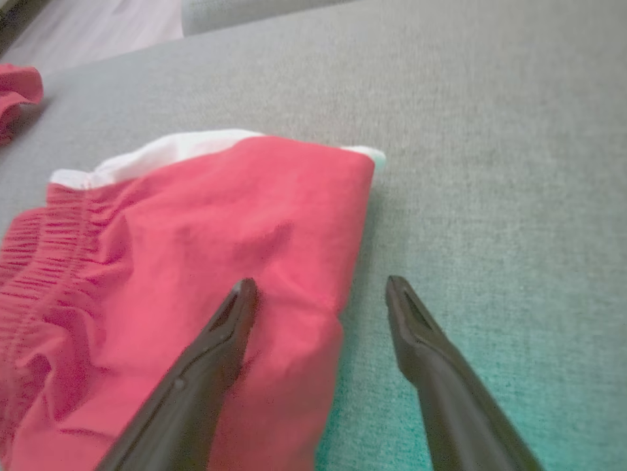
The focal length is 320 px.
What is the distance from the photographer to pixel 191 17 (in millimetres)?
469

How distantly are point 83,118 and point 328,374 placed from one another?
309 millimetres

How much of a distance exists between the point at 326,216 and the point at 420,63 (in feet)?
0.437

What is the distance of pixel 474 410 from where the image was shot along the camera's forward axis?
59mm

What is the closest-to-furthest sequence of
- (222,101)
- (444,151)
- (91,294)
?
(91,294) → (444,151) → (222,101)

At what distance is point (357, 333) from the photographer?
122 millimetres

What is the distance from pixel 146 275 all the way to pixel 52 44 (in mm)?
2104

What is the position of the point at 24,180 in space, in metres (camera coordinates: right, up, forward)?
(-0.232, 0.045, 0.257)

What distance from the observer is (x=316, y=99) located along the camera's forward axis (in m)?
0.197

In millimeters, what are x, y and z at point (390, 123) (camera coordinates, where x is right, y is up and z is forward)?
(40, 57, 169)

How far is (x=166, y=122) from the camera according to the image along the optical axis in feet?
0.761

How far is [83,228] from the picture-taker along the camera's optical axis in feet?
0.436

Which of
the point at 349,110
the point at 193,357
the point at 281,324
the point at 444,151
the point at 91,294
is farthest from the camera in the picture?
the point at 349,110

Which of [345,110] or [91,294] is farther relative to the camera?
[345,110]

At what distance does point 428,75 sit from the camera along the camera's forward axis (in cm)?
18.1

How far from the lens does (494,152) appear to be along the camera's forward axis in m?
0.143

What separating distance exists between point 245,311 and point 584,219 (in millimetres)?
128

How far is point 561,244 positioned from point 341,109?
0.126m

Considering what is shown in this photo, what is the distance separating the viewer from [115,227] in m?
0.128

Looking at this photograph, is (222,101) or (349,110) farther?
(222,101)

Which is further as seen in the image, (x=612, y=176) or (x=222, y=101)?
(x=222, y=101)

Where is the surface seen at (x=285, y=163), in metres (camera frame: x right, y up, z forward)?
(-0.010, 0.026, 0.120)

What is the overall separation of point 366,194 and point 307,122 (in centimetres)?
8.6
